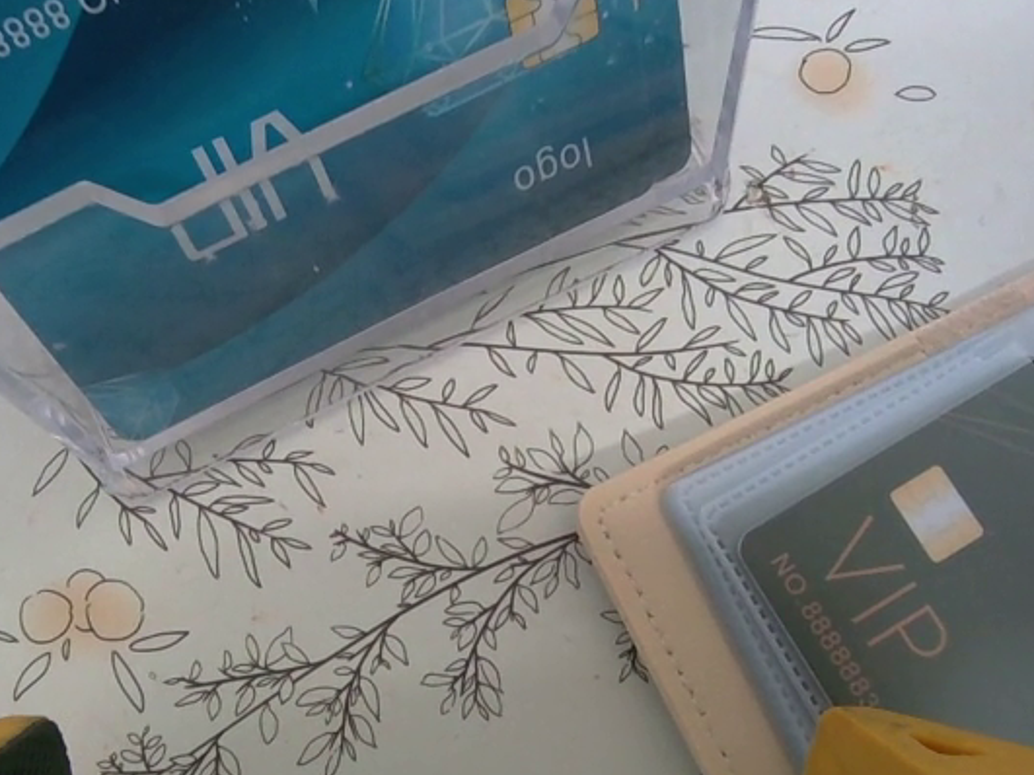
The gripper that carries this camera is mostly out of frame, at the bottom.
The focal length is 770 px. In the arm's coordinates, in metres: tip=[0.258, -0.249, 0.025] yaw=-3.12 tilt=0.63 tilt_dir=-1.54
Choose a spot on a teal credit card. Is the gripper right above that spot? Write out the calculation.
Teal credit card: at (12, 104)
Going straight down, the gripper lands at: (435, 728)
Gap right in the picture ≈ -0.043 m
Gap up in the picture ≈ 0.071 m
Picture right, in the arm's axes = (cos(yaw), sin(yaw)) = (cos(-3.12), sin(-3.12)) = (-1.000, -0.022)
Picture up, in the arm's axes = (-sin(yaw), cos(yaw)) = (0.022, -1.000)
Move = gap right × picture right + gap up × picture up = -0.043 × (-1.000, -0.022) + 0.071 × (0.022, -1.000) = (0.045, -0.070) m
Target = tip + move = (0.258, -0.249) + (0.045, -0.070) = (0.303, -0.319) m
Distance to move = √(0.045² + (-0.070)²) = 0.083 m
Lined up (within 0.02 m)? 0.083 ≥ 0.02, so no
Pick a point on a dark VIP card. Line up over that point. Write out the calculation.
Dark VIP card: at (904, 573)
Going straight down, the gripper lands at: (435, 728)
Gap right in the picture ≈ 0.063 m
Gap up in the picture ≈ 0.021 m
Picture right, in the arm's axes = (cos(yaw), sin(yaw)) = (cos(-3.12), sin(-3.12)) = (-1.000, -0.022)
Picture up, in the arm's axes = (-sin(yaw), cos(yaw)) = (0.022, -1.000)
Move = gap right × picture right + gap up × picture up = 0.063 × (-1.000, -0.022) + 0.021 × (0.022, -1.000) = (-0.063, -0.022) m
Target = tip + move = (0.258, -0.249) + (-0.063, -0.022) = (0.195, -0.271) m
Distance to move = √((-0.063)² + (-0.022)²) = 0.067 m
Already lined up (within 0.02 m)? 0.067 ≥ 0.02, so no
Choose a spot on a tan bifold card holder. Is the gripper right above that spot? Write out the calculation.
Tan bifold card holder: at (670, 528)
Going straight down, the gripper lands at: (435, 728)
Gap right in the picture ≈ 0.035 m
Gap up in the picture ≈ 0.028 m
Picture right, in the arm's axes = (cos(yaw), sin(yaw)) = (cos(-3.12), sin(-3.12)) = (-1.000, -0.022)
Picture up, in the arm's axes = (-sin(yaw), cos(yaw)) = (0.022, -1.000)
Move = gap right × picture right + gap up × picture up = 0.035 × (-1.000, -0.022) + 0.028 × (0.022, -1.000) = (-0.034, -0.029) m
Target = tip + move = (0.258, -0.249) + (-0.034, -0.029) = (0.224, -0.278) m
Distance to move = √((-0.034)² + (-0.029)²) = 0.045 m
Lined up (within 0.02 m)? 0.045 ≥ 0.02, so no
